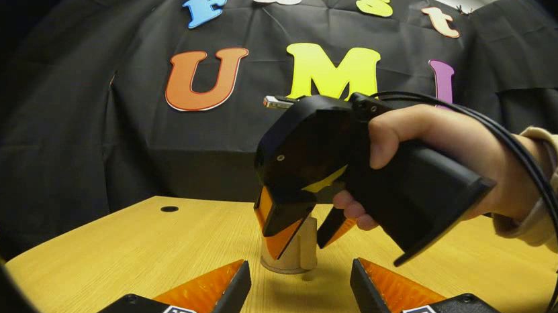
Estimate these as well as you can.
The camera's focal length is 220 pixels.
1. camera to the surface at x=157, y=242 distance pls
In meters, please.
Estimated at 0.297 m.
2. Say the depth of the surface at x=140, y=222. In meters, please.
Maybe 0.376 m.
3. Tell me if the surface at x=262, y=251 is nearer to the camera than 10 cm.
no
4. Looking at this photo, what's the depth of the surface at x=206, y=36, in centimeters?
Roughly 66.3 cm.
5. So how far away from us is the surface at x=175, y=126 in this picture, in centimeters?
It's 62.9 cm away.
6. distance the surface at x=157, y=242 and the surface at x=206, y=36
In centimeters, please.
About 77.5 cm, straight-line.
